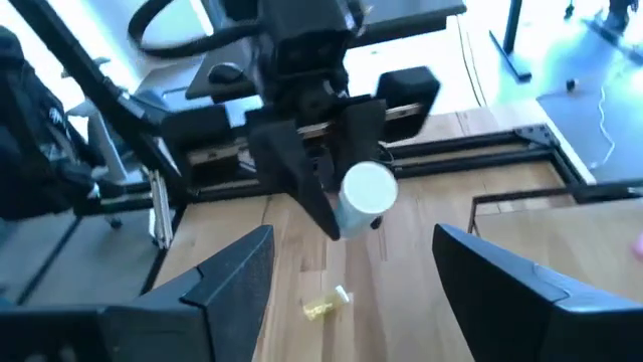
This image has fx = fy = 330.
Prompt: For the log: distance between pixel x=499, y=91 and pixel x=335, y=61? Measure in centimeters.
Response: 231.4 cm

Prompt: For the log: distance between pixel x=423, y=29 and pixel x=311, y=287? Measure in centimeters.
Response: 67.0 cm

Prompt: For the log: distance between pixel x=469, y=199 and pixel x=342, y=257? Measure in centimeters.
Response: 24.3 cm

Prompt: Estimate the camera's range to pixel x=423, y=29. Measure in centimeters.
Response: 80.5 cm

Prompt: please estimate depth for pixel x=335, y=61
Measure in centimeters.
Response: 20.0 cm

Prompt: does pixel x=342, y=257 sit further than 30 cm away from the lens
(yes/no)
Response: Yes

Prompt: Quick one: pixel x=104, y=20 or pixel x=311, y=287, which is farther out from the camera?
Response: Pixel x=104, y=20

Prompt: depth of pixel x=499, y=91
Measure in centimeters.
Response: 214.7 cm

